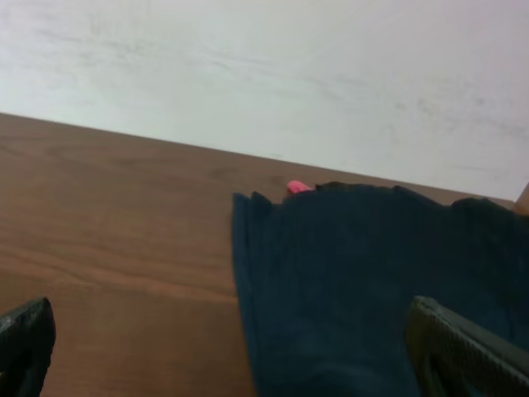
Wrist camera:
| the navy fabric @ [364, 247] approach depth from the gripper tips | 271 millimetres |
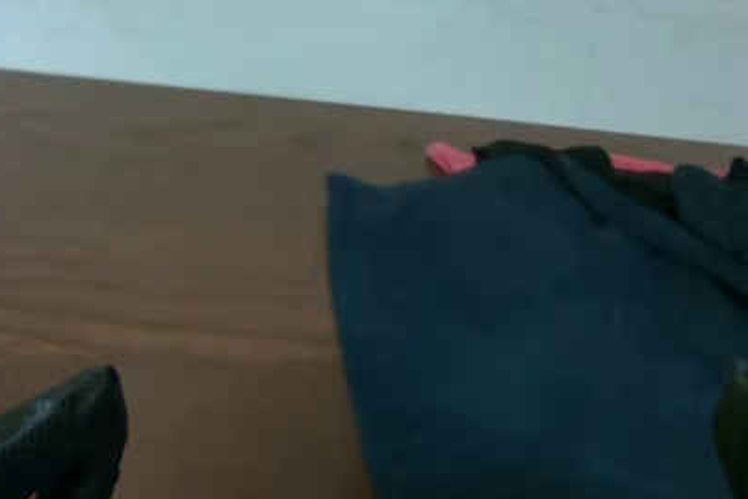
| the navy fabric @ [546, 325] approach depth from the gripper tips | 214 millimetres |
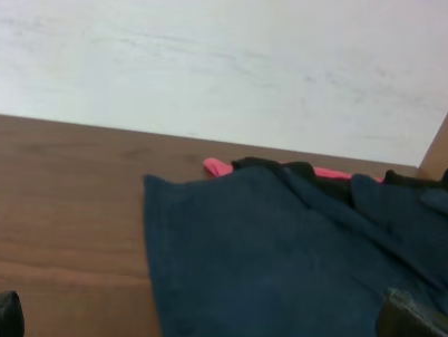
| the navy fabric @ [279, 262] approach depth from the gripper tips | 223 millimetres |
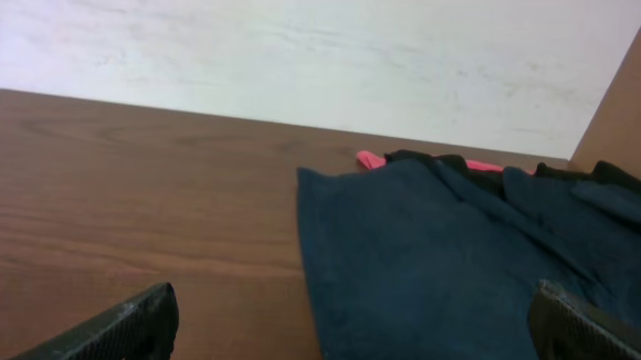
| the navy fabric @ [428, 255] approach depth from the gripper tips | 221 millimetres |
